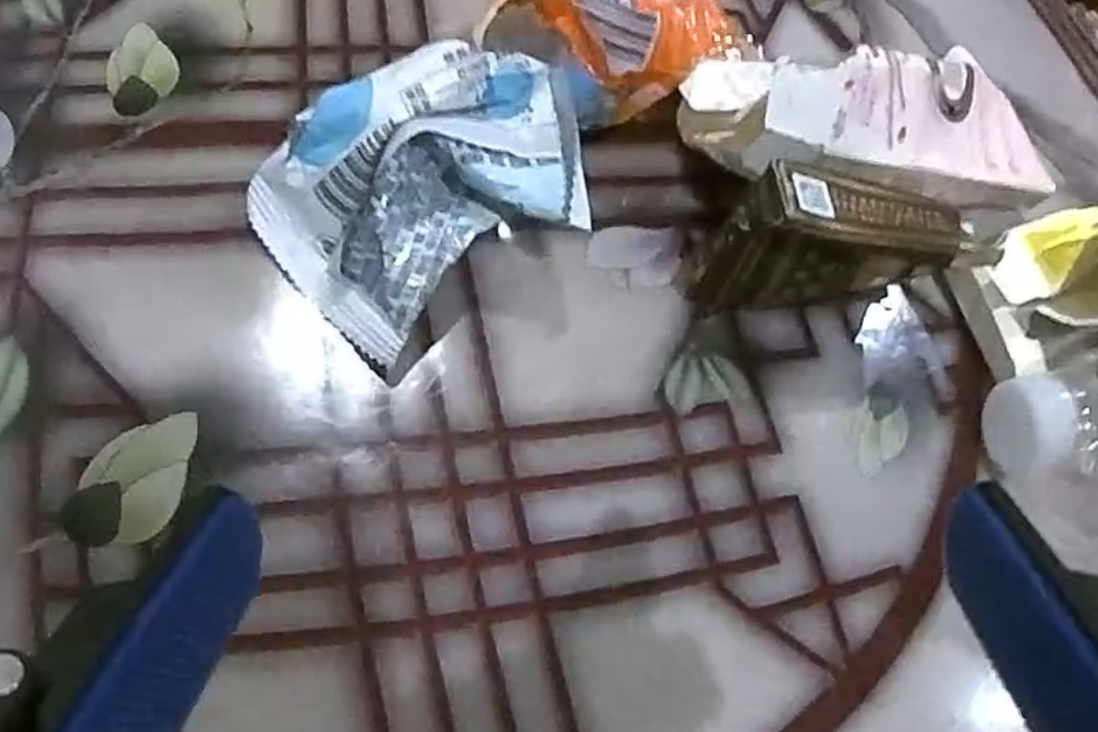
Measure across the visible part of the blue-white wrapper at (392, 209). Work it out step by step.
True size ≈ 9.3 cm
Opposite edges: (296, 286), (567, 70)
Apparent size = sqrt((567 - 296)^2 + (286 - 70)^2) = 347 px
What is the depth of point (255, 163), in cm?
23.2
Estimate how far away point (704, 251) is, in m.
0.265
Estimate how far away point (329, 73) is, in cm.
25.9
